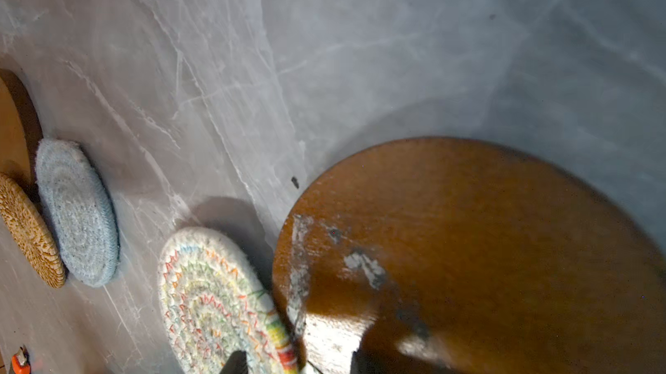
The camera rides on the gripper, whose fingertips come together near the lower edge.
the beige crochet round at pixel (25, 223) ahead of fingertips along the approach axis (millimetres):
148
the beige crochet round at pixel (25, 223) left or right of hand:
left
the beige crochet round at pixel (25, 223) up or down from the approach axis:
down
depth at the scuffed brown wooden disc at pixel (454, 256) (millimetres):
76
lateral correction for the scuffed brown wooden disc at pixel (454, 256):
right
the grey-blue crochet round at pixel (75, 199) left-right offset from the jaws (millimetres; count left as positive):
161
